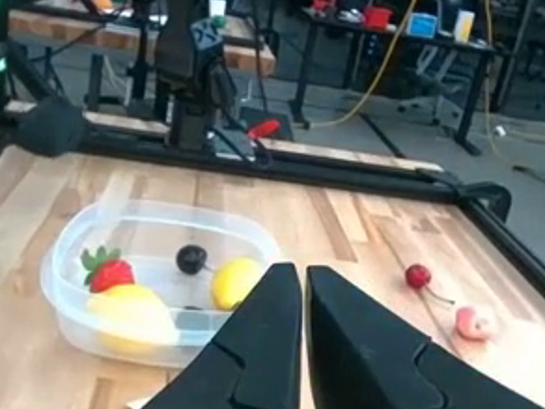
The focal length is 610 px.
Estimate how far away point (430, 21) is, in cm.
380.8
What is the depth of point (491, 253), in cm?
68.6
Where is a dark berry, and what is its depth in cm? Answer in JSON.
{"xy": [193, 254], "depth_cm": 51.2}
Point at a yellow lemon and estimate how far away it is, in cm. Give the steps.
Position in the image: (135, 322)
Endpoints: (97, 332), (164, 308)
Size in pixels = √((164 - 97)² + (332 - 308)²) = 71 px
Real size ≈ 4.4 cm
Depth = focal length · real size / size in pixels = 610 · 4.4 / 71 = 37.8 cm
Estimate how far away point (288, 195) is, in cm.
74.6
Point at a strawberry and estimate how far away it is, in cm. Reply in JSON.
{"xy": [109, 271], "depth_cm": 42.9}
